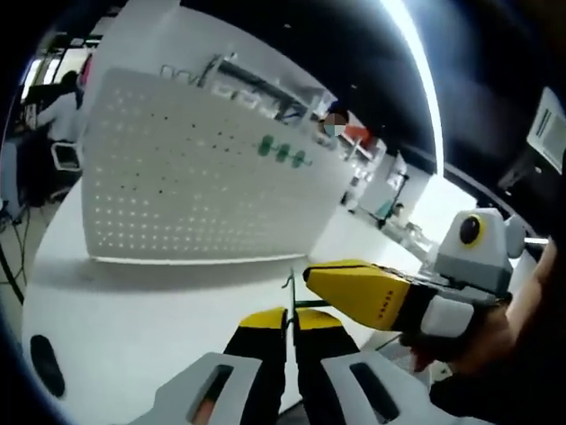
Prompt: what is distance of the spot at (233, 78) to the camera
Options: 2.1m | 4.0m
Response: 2.1m

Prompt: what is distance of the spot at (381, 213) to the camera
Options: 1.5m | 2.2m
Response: 2.2m

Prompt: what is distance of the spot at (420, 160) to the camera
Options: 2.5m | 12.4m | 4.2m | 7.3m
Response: 4.2m

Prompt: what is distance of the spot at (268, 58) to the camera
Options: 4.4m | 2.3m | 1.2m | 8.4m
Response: 2.3m

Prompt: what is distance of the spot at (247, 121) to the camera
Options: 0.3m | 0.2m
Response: 0.3m

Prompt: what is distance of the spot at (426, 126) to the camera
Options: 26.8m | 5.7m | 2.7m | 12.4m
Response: 2.7m

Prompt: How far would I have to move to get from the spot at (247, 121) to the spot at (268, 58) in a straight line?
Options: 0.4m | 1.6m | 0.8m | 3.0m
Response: 3.0m

